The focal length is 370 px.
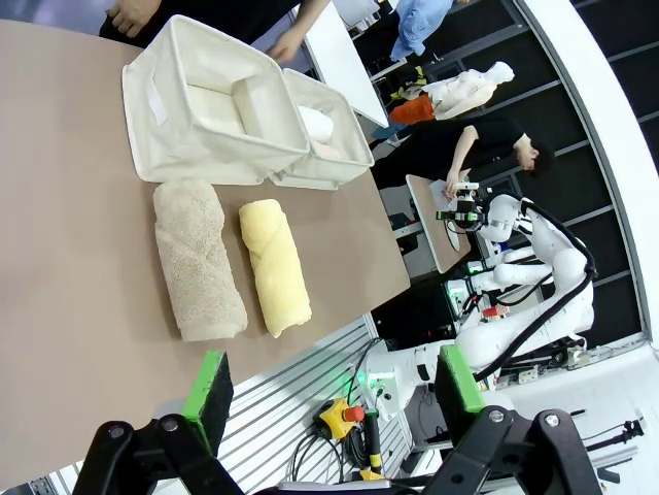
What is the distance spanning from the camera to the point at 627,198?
3.191 m

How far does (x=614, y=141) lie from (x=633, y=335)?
2.292 metres

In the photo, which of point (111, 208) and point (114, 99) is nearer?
point (111, 208)

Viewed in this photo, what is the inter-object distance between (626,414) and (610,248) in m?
2.013

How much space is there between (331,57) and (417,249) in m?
1.914

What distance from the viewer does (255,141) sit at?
513 millimetres

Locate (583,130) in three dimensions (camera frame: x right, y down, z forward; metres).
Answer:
(2.971, -1.431, 3.483)

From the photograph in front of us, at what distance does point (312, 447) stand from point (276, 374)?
195 mm

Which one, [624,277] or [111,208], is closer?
[111,208]

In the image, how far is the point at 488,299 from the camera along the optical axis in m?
2.497

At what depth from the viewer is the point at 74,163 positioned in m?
0.391

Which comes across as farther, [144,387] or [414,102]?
[414,102]

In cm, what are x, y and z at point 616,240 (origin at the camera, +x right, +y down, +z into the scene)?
(336.3, -14.7, 345.7)

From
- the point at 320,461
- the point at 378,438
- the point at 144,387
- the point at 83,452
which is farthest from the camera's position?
the point at 378,438

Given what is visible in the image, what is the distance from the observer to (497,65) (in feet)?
8.578

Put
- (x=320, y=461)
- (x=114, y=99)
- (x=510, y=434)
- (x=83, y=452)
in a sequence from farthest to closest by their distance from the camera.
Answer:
1. (x=320, y=461)
2. (x=114, y=99)
3. (x=83, y=452)
4. (x=510, y=434)

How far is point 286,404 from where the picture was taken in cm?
77.2

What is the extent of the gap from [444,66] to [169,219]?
4774 millimetres

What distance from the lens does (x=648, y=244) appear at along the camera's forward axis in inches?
121.70

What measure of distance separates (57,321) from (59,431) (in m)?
0.119

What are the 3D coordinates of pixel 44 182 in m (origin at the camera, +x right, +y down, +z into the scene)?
(-0.338, -0.085, 0.349)

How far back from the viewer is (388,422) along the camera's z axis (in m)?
1.059

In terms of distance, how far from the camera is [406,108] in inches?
120.38
